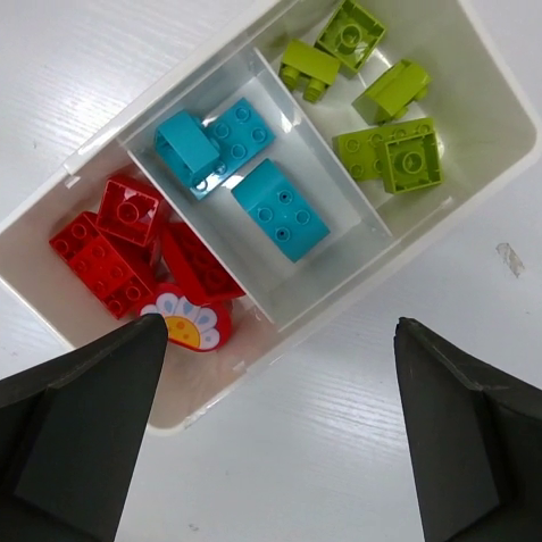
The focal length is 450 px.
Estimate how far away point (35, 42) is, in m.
0.280
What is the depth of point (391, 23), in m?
0.270
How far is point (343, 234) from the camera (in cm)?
32.0
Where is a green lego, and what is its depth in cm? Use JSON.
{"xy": [353, 33], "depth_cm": 27.8}
